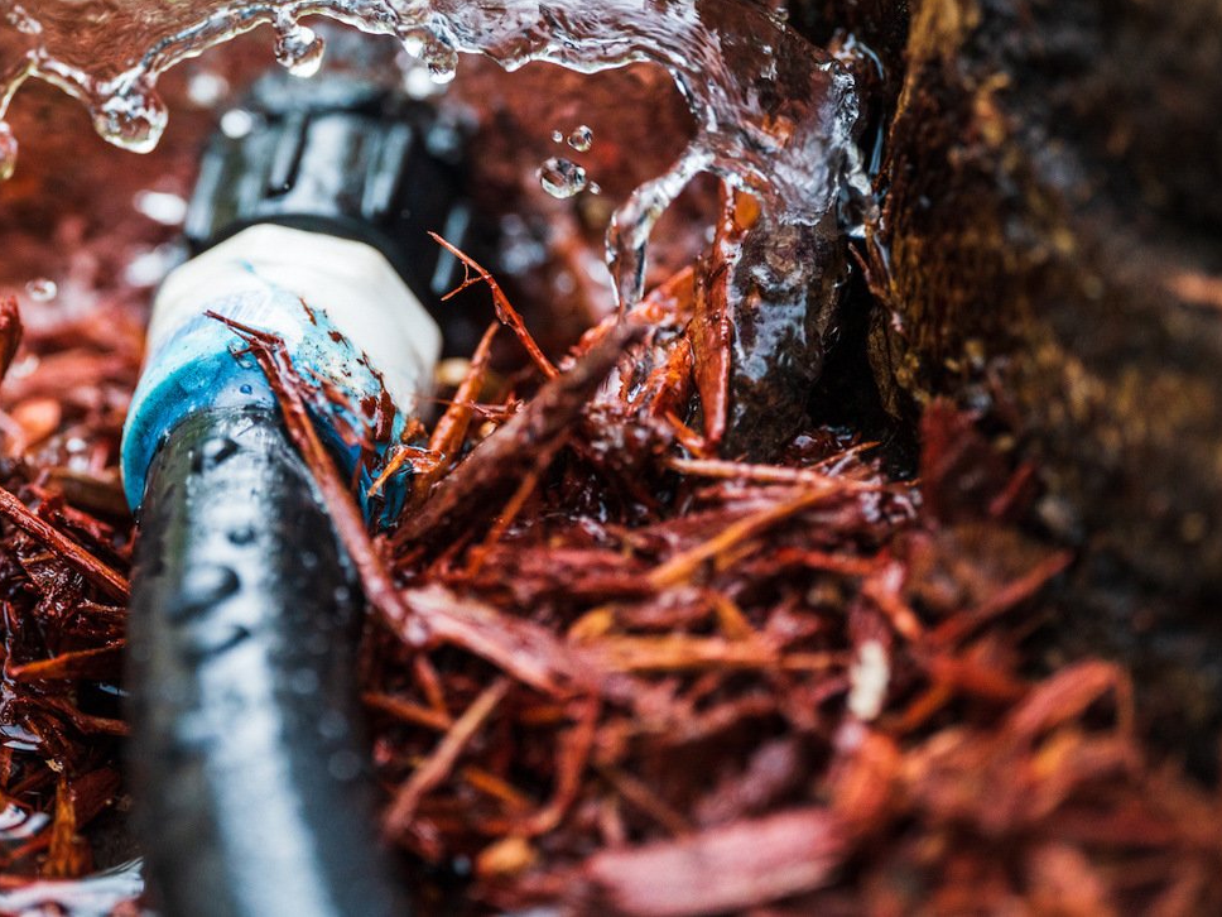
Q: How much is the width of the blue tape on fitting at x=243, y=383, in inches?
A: 0.9 in
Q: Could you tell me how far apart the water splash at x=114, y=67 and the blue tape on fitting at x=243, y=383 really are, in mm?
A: 42 mm
